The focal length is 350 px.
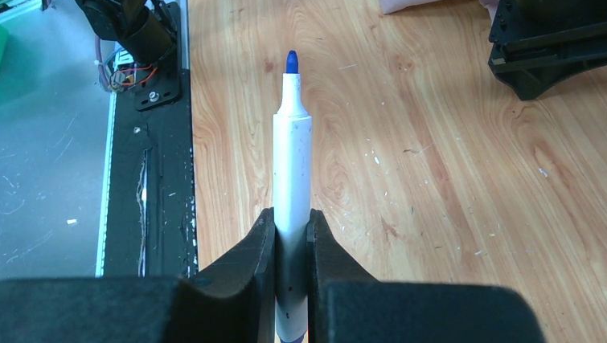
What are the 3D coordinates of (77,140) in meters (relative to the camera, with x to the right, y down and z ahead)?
(-0.323, -0.045, 0.496)

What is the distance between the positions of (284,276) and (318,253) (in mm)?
32

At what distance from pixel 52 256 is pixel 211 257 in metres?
0.22

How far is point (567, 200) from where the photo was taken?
11.64 inches

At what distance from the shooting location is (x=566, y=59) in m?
0.25

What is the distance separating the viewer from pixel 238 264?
86mm

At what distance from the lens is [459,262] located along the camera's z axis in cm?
30.0

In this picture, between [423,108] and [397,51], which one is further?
[397,51]

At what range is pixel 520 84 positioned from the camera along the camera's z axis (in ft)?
1.04

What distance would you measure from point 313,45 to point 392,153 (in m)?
0.19

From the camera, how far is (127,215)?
417 millimetres

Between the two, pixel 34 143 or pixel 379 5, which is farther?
pixel 34 143

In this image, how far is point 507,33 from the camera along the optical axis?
0.884ft

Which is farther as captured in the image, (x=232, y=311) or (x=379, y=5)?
(x=379, y=5)

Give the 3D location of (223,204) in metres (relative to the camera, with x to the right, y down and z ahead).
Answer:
(-0.090, 0.037, 0.390)

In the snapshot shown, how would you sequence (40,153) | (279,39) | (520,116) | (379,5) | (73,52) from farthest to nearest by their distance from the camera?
1. (73,52)
2. (40,153)
3. (279,39)
4. (379,5)
5. (520,116)

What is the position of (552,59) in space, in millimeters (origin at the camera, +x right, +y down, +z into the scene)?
(192, -87, 261)

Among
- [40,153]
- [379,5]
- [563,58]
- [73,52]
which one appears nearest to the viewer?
[563,58]

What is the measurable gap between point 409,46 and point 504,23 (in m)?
0.14

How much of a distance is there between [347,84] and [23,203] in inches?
18.26

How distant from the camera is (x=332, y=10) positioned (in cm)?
46.5

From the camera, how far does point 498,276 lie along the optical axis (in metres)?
0.29

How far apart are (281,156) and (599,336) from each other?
0.983 feet
